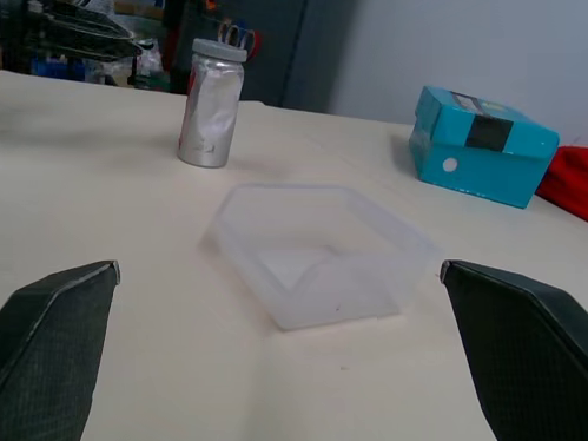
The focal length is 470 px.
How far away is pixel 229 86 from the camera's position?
454 mm

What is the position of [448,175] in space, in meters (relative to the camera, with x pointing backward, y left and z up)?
(-0.647, -0.207, 0.061)

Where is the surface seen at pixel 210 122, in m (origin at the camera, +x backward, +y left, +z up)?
(-0.462, 0.083, 0.098)

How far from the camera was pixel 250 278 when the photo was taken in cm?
29.4

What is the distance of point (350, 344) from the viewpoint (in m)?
0.27

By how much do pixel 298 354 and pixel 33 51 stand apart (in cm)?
32.1

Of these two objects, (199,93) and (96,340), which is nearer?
(96,340)

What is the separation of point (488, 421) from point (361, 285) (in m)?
0.19

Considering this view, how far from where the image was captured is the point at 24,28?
0.35 metres

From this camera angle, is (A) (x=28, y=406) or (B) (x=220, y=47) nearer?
(A) (x=28, y=406)

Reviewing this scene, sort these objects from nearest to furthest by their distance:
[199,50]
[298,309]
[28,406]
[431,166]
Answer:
1. [28,406]
2. [298,309]
3. [199,50]
4. [431,166]

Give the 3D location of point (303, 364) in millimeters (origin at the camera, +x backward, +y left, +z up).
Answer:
(-244, -5, -76)

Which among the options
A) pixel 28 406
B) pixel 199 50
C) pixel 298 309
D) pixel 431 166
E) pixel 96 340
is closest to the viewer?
pixel 28 406

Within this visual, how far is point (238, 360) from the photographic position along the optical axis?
0.769ft

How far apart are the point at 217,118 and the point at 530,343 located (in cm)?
42.3

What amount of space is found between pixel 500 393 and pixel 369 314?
218 mm

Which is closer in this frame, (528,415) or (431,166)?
(528,415)

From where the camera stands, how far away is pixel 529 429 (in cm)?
7.2

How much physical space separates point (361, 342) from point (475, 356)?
0.624 ft

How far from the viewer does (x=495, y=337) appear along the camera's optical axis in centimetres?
8.3

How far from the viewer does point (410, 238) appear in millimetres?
337

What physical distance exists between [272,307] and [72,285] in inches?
8.07

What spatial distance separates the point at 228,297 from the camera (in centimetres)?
28.3
